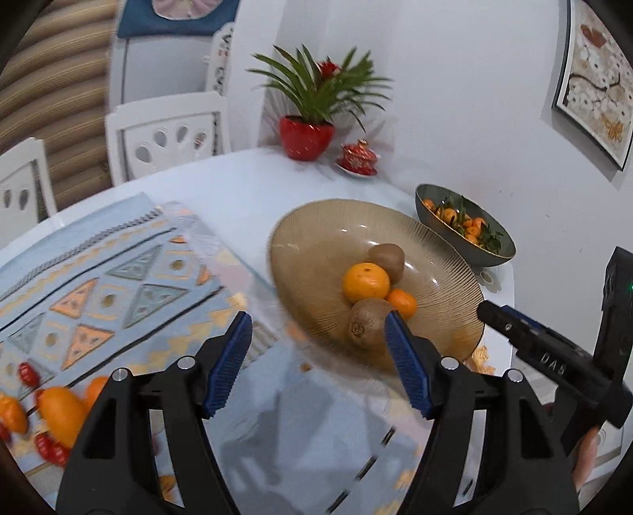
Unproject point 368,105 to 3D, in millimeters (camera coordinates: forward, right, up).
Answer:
(604, 150, 428)

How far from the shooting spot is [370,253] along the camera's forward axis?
0.330 metres

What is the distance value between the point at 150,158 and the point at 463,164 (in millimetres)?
811

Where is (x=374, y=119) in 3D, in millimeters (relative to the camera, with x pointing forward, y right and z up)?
(614, 165, 386)

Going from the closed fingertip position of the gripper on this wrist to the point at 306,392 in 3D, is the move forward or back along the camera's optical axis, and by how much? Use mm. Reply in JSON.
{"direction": "forward", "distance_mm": 62}

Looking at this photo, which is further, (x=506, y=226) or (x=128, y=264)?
(x=506, y=226)

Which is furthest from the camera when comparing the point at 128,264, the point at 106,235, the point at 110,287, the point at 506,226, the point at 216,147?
the point at 216,147

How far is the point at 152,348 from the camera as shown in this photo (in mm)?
184

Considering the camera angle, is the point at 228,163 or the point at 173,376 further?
the point at 228,163

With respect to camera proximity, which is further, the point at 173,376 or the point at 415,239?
the point at 415,239

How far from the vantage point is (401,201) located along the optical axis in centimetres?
59.6

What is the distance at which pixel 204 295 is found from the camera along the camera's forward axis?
0.803ft

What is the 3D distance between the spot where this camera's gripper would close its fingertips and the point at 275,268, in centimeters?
11.9

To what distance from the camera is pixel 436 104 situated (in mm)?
489

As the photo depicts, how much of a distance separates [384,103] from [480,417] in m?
0.722

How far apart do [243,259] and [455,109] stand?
59.7 centimetres

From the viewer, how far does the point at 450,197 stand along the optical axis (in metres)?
0.465

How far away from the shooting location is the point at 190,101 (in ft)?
1.659

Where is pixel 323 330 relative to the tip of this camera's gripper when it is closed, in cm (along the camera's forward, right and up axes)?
(12.2, 0.7, -4.6)

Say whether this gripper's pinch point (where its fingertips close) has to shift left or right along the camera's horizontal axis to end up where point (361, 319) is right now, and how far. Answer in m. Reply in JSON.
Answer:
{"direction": "right", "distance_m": 0.045}

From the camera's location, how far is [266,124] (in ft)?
2.133

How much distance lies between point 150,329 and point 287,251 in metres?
0.178

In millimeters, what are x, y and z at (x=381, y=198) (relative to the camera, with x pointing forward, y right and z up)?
(577, 160, 136)

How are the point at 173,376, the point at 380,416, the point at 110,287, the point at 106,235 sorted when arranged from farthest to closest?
the point at 106,235, the point at 110,287, the point at 380,416, the point at 173,376

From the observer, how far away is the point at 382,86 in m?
0.549

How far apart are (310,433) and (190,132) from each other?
714 mm

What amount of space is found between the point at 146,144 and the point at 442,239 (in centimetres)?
68.9
